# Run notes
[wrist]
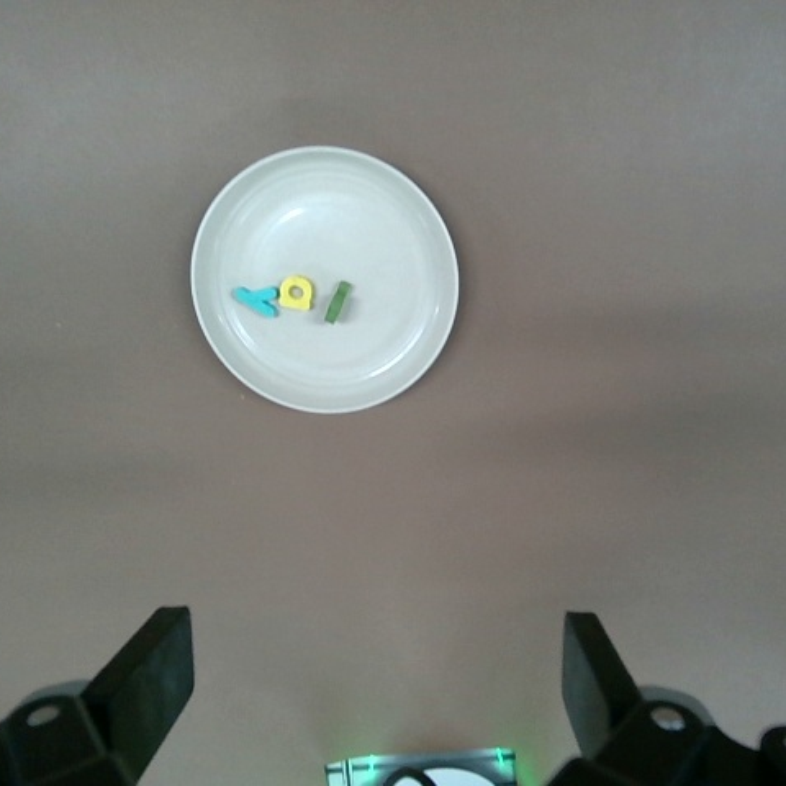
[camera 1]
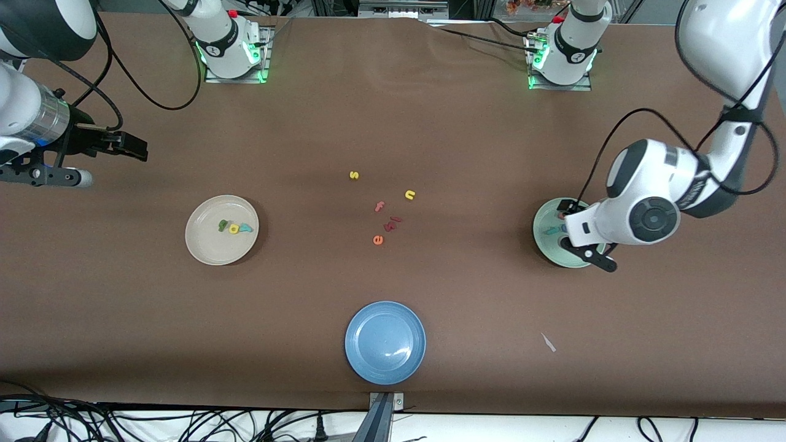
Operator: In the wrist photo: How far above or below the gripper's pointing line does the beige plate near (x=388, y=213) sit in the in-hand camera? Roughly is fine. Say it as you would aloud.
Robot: sixteen centimetres up
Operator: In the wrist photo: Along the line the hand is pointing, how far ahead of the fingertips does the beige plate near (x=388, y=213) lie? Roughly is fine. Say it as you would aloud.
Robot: thirty-three centimetres
